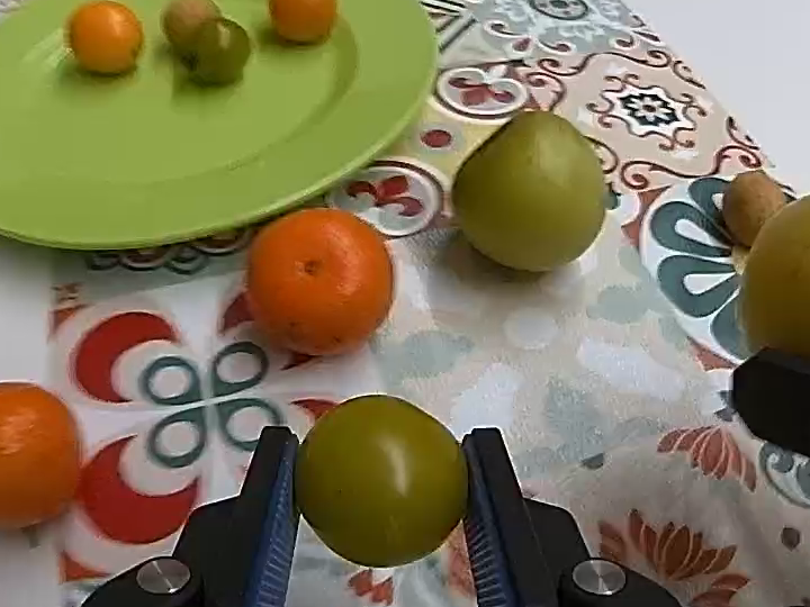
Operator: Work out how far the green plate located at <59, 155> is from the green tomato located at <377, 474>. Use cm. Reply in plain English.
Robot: 20.7 centimetres or so.
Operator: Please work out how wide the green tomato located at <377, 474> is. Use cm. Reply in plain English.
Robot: 2.9 centimetres
